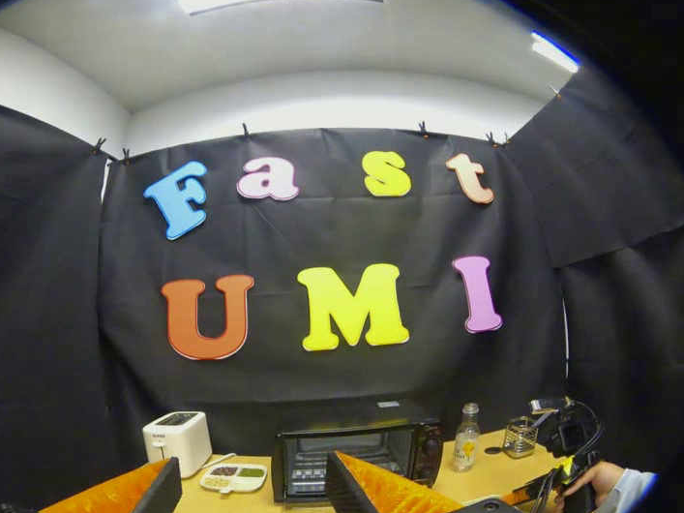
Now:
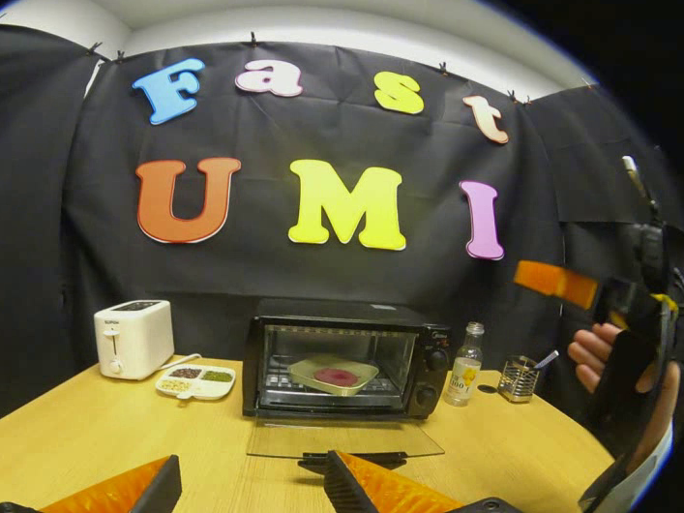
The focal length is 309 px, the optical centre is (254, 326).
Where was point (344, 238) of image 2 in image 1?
[353, 341]
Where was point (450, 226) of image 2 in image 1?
[448, 308]
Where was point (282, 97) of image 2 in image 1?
[282, 201]
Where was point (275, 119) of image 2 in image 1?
[278, 228]
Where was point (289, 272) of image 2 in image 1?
[307, 377]
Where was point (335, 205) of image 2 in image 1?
[341, 311]
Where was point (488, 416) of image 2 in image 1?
[491, 475]
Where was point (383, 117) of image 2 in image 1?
[375, 207]
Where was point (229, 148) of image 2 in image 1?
[241, 263]
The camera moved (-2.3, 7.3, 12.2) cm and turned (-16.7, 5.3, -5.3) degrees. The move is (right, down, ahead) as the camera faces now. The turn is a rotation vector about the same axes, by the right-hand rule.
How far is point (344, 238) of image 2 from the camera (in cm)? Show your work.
In image 1: (353, 341)
Lens distortion: too large to triangulate
Depth by eye ≈ 79.3 cm
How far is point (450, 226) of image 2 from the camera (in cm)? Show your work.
In image 1: (448, 308)
Lens distortion: too large to triangulate
Depth by eye ≈ 73.5 cm
